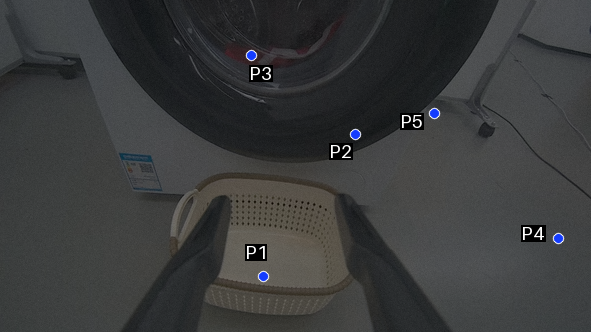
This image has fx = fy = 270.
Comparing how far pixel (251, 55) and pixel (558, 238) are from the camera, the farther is pixel (558, 238).
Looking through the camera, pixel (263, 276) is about 20 inches away.
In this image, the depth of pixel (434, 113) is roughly 46 inches.
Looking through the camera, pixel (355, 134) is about 15 inches away.
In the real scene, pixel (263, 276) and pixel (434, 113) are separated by 41 inches, point to point.
